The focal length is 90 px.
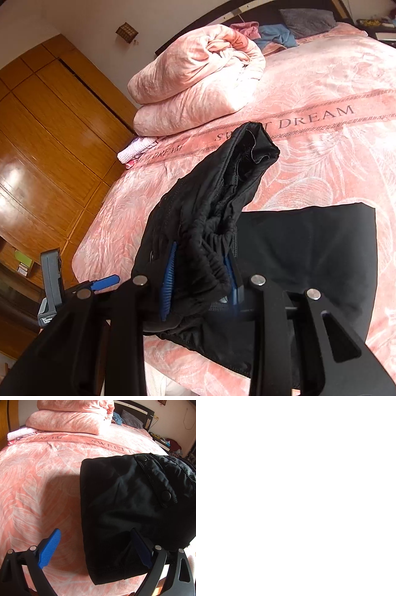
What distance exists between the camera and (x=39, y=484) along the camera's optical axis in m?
0.22

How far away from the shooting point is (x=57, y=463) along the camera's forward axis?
280 mm

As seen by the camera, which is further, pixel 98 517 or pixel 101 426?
pixel 101 426

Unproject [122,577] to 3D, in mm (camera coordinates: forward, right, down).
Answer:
(82, 33, 101)

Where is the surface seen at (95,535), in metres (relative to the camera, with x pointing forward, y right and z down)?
(0.106, -0.003, 0.046)

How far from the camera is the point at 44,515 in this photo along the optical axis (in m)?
0.18

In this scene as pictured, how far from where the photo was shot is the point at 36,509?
7.26 inches

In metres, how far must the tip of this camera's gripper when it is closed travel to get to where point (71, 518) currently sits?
0.08

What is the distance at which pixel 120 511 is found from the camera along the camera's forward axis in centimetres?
11.6

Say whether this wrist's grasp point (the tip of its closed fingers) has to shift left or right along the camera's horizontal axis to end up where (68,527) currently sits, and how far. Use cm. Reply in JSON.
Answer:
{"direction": "left", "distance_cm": 5.8}

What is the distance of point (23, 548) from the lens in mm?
126

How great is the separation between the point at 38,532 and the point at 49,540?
112 mm

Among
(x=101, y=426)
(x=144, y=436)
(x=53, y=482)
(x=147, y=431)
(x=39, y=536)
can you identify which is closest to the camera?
(x=39, y=536)

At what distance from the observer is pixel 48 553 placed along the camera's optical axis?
6.9 cm

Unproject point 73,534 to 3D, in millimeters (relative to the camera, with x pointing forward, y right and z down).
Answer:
(175, -51, 73)

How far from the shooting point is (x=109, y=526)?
0.11m

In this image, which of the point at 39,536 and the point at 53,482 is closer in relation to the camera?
the point at 39,536

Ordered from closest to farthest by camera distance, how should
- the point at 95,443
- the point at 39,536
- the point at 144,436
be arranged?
the point at 39,536, the point at 95,443, the point at 144,436

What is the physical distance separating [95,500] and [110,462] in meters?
0.08

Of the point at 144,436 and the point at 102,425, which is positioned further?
the point at 144,436

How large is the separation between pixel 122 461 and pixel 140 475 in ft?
0.14

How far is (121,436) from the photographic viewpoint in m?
0.61

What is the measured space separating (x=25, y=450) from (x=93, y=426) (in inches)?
16.56

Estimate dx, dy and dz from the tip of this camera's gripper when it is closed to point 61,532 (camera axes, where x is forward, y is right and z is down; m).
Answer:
(0.043, -0.070, 0.029)

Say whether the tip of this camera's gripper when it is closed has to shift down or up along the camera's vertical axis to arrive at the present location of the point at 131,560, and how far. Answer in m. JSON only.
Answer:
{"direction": "down", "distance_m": 0.036}

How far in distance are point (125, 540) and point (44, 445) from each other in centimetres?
50.5

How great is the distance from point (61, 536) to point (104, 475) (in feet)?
0.47
